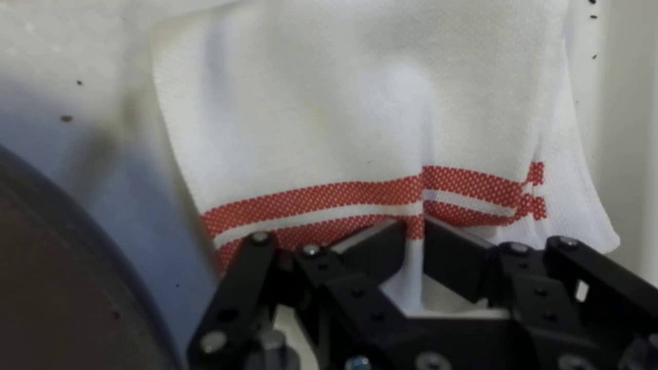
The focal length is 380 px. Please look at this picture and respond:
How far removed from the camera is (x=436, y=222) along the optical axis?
14.3 cm

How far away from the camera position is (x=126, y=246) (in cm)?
16.5

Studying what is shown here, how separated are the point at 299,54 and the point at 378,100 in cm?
3.5

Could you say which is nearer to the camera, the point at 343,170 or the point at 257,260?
the point at 257,260

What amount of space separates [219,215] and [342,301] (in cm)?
7.5

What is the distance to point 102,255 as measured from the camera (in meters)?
0.11

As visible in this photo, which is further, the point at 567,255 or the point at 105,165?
the point at 105,165

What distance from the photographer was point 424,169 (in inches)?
5.90

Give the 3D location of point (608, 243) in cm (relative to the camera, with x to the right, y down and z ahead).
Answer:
(11.1, 2.3, 15.0)

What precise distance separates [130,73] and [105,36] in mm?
16

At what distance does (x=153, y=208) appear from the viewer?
0.16 metres

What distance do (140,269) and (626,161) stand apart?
206 millimetres

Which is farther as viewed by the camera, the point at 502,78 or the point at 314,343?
the point at 502,78

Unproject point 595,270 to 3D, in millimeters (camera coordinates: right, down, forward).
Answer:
(78, 25, 112)

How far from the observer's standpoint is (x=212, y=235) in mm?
153

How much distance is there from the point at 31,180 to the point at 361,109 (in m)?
0.11

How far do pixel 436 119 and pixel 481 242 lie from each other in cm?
5.0

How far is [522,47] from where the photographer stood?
13.9cm

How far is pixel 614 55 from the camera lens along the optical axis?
0.476 ft

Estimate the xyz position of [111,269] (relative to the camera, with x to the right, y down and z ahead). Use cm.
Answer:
(-6.2, 2.4, 10.7)

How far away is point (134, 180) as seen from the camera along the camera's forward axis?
0.16 meters
